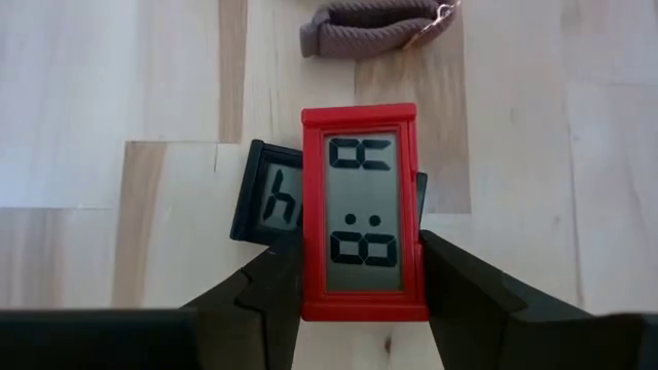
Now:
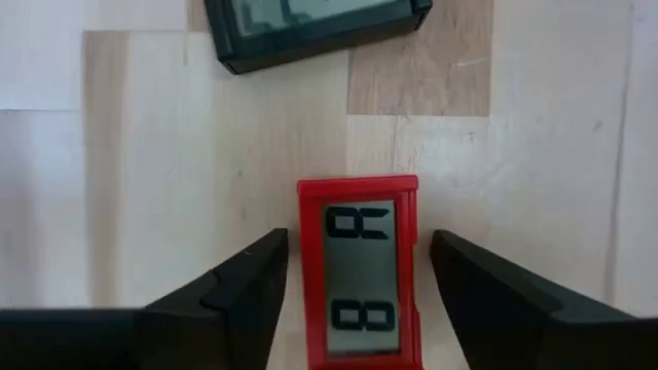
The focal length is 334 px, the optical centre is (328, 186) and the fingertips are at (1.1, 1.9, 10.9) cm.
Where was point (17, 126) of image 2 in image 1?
[60, 221]
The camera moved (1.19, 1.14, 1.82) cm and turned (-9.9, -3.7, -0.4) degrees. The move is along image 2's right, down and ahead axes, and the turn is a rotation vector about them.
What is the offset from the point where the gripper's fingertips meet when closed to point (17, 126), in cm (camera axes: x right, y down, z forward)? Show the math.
Match in image 1: (60, 221)
Lens distortion: small
Corrected for the turn = (60, 221) rotated by (9.9, 3.7, 0.4) degrees = (94, 161)
Parallax in x = 94 − 17 = 77 px
Pixels from centre = 94 − 328 = -234 px
Depth = (focal length × move right − pixels from centre × move ahead) / parallax = (334 × 1.19 − (-234) × 1.82) / 77 = (397.46 − (-425.88)) / 77 = 823.34 / 77 = 10.7 cm
Right of the camera = (x − centre x) × depth / focal length = (17 − 328) × 10.7 / 334 = -10.0 cm
Down from the camera = (y − centre y) × depth / focal length = (126 − 186) × 10.7 / 334 = -1.9 cm
Offset = (right, down, depth) − fingertips = (-10.0, -1.9, 10.7) − (1.1, 1.9, 10.9) = (-11.1, -3.8, -0.2) cm
If I closed now, would that point be between the fingertips? no
